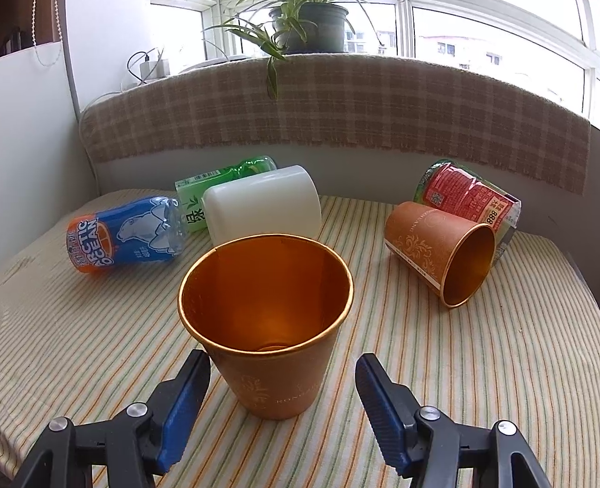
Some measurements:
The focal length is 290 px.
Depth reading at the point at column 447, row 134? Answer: 13.1 inches, roughly.
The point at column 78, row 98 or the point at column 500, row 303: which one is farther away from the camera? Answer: The farther one is the point at column 78, row 98.
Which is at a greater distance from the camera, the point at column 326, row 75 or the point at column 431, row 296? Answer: Farther: the point at column 326, row 75
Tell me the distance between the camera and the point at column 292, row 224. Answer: It's roughly 9.8 inches from the lens.
